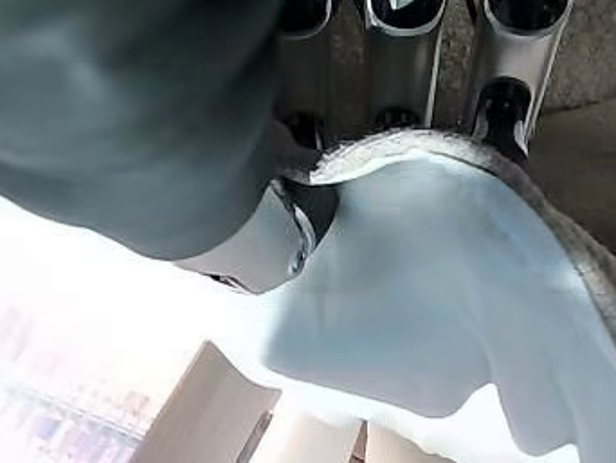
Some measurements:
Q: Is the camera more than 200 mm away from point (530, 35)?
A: No.
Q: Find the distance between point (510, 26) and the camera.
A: 101 mm.
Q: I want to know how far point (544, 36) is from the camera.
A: 102 mm.
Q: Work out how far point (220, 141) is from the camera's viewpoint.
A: 68 mm.
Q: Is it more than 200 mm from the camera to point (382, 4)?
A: No.
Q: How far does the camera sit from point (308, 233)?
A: 117 mm.
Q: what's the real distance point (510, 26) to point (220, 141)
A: 60 mm.
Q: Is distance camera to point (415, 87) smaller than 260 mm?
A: Yes.
